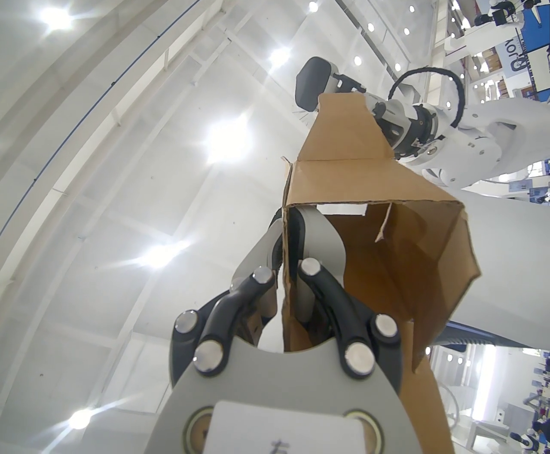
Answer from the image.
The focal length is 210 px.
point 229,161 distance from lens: 3.4 metres.
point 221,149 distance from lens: 3.3 metres.
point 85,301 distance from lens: 2.6 metres.
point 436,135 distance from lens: 0.2 metres.
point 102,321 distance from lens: 2.7 metres.
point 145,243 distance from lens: 3.0 metres.
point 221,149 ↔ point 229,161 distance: 0.2 metres.
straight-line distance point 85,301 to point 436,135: 4.0 metres.
